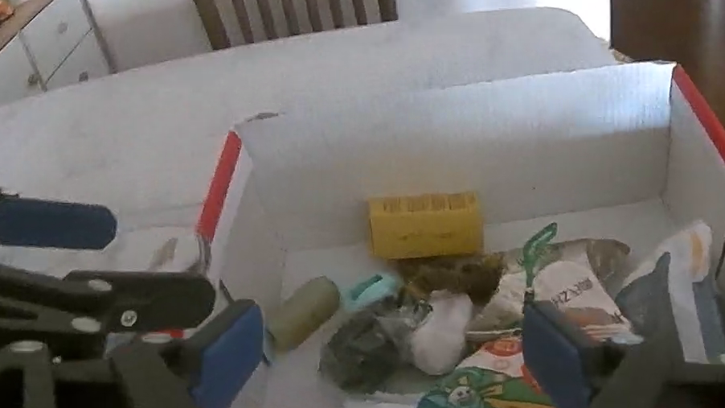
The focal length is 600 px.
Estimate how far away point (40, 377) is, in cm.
7.1
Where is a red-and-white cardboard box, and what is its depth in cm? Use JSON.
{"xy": [455, 138], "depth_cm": 36.6}
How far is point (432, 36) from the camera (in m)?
0.648
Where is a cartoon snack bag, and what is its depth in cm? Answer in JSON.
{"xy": [479, 392], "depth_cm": 24.4}
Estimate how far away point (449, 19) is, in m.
0.673
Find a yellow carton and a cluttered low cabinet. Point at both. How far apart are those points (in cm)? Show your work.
Yellow carton: at (423, 235), depth ≈ 36.7 cm
Cluttered low cabinet: at (6, 33), depth ≈ 103.2 cm
Difference in the image plane ≈ 89.6 cm
Depth difference = 103.2 − 36.7 = 66.5 cm
Distance = √(difference in the image plane² + depth difference²) = √(89.6² + 66.5²) = 111.6 cm
